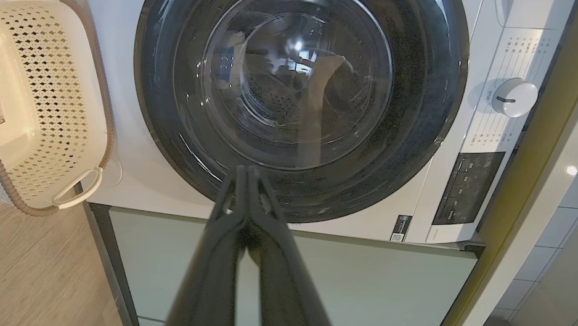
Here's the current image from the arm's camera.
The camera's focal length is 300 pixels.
(1) how wide the dial is?
A: 5.7cm
B: 10.8cm
Solution: A
